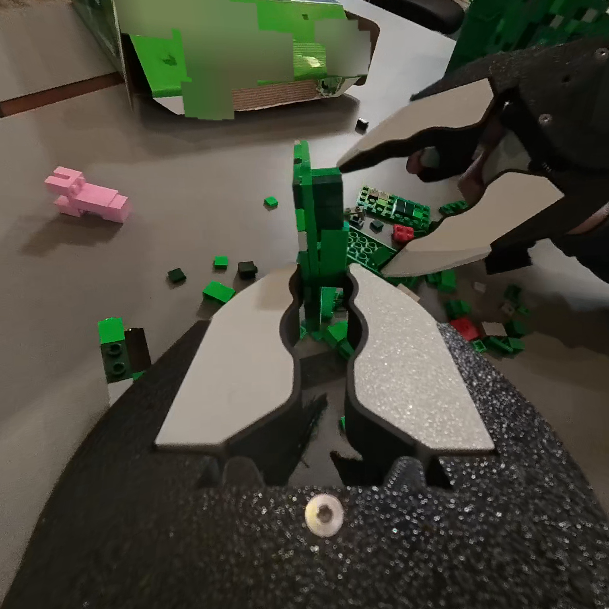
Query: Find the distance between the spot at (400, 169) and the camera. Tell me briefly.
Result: The spot at (400, 169) sits about 312 mm away.
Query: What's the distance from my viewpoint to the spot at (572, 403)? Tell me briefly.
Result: Somewhere near 199 mm.
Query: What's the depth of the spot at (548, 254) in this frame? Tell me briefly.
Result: Around 278 mm.
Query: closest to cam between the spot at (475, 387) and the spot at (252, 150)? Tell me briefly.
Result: The closer one is the spot at (475, 387).
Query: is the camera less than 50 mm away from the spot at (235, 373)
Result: no
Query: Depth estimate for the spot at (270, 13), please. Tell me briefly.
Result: The depth is 286 mm.
